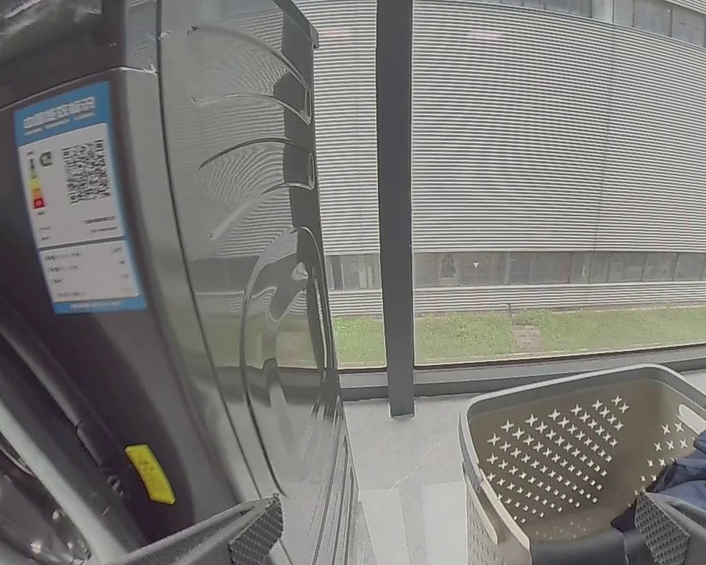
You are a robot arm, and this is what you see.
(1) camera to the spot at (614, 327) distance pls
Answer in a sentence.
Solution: In this image, the depth of the spot at (614, 327) is roughly 99.7 cm.
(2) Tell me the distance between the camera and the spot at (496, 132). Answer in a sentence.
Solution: The distance from the camera to the spot at (496, 132) is 85.5 cm.
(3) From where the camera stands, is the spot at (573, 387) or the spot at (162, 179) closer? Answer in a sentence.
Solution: Of the spot at (573, 387) and the spot at (162, 179), the lower depth value goes to the spot at (162, 179).
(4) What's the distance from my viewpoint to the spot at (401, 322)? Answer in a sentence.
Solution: The spot at (401, 322) sits 87.5 cm from the camera.
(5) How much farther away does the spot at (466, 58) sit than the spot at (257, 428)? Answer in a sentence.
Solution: The distance from the camera to the spot at (466, 58) minus the distance to the spot at (257, 428) comes out to 51.4 cm.
